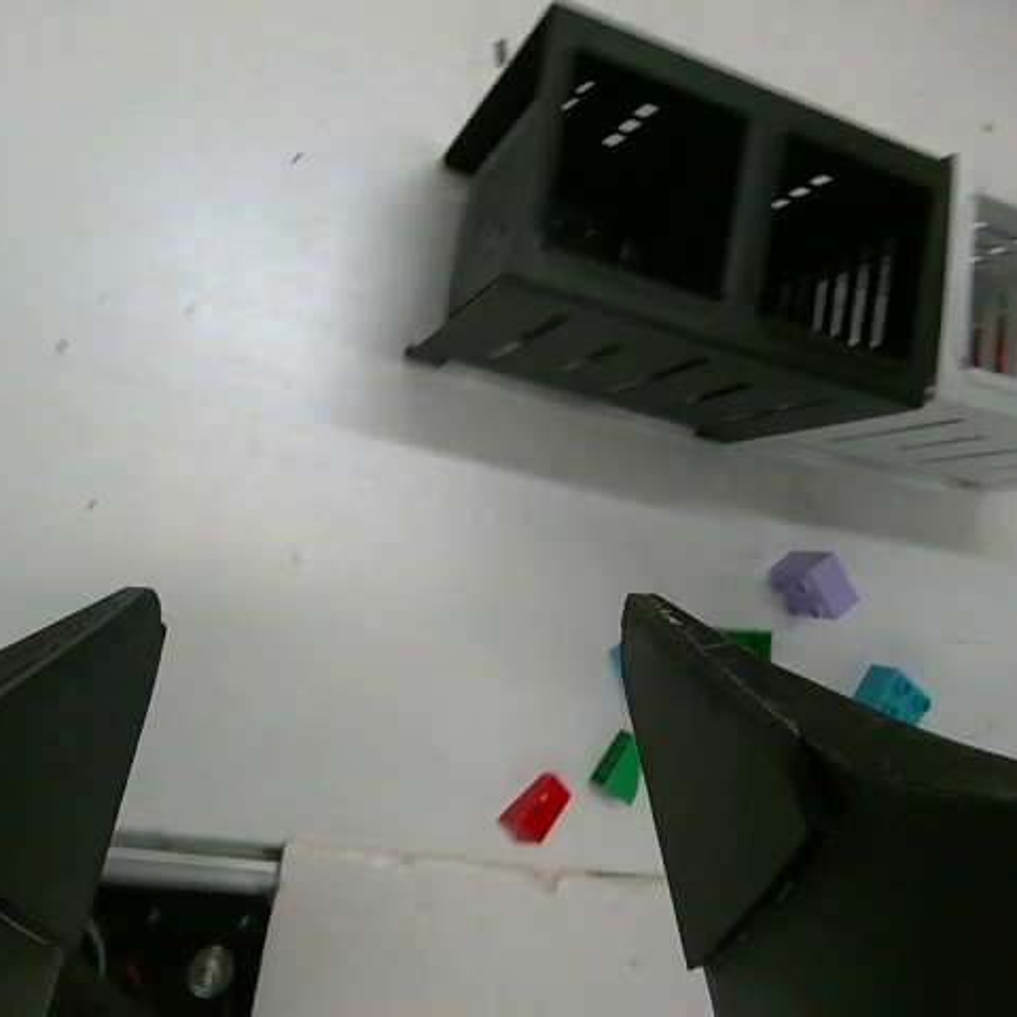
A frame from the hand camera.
[request] Tell me which of the green brick @ (613,778) and the black bin @ (698,253) sits nearer to the lens.
[reply] The black bin.
[request] Let's figure out how wide the lilac brick @ (810,581) is.
[reply] 3.6 cm.
[request] what depth is the light blue lego @ (886,689) at
[reply] 46.6 cm.
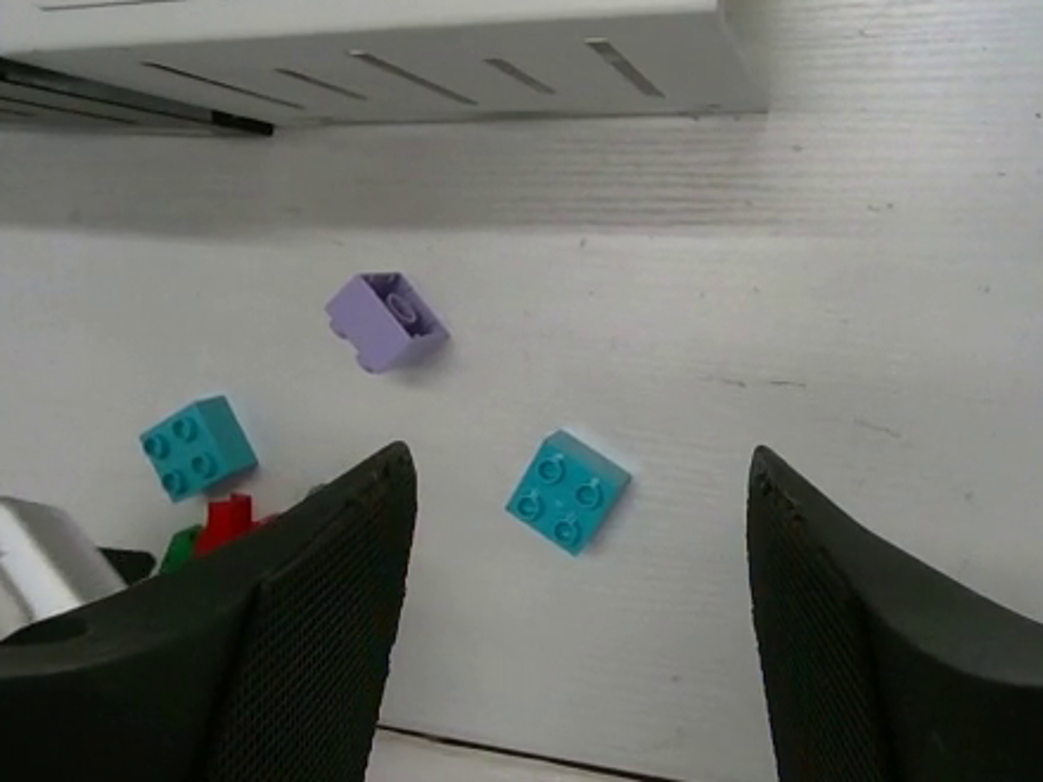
[request] Let's figure out how wide the light blue brick @ (572,486) is.
[reply] 3.2 cm.
[request] what depth is the light blue brick @ (572,486) at
[reply] 33.1 cm.
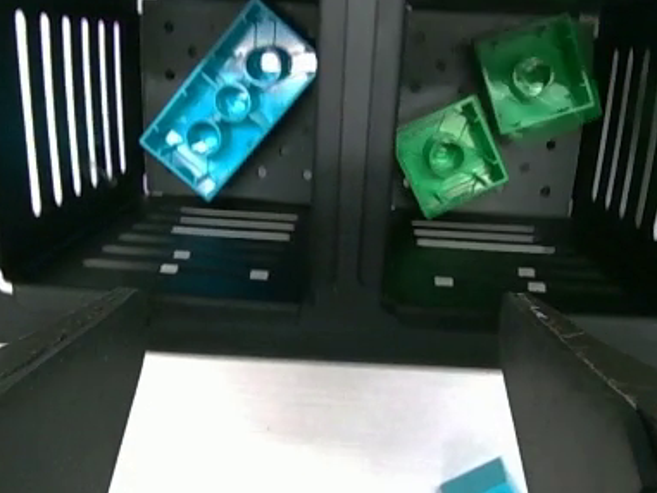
[request] Let's figure out how wide the green lego @ (447,150) is.
[reply] 3.2 cm.
[request] what depth is the light blue lego @ (259,68) at
[reply] 23.0 cm.
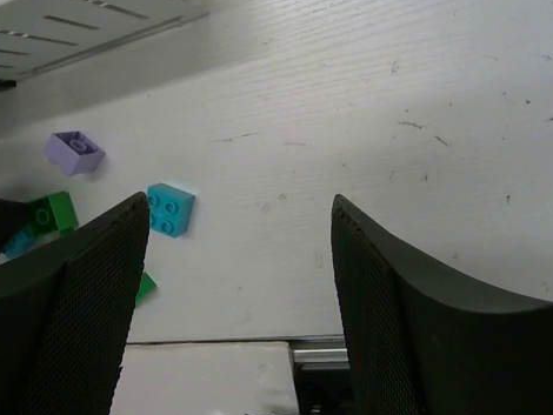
[request] Let's figure out how wide the purple lego @ (71,151) is.
[reply] 4.2 cm.
[request] what depth is the green lego @ (52,215) at
[reply] 38.8 cm.
